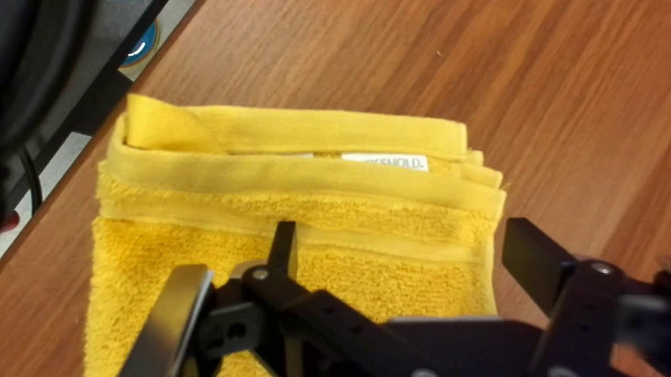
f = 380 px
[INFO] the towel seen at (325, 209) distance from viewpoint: 162mm
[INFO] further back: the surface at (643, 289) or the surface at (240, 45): the surface at (240, 45)
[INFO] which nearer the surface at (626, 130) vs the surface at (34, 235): the surface at (34, 235)
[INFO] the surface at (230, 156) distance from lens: 158mm
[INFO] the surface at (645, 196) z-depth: 229mm
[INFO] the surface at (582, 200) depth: 220mm
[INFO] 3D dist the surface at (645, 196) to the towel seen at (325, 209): 199mm
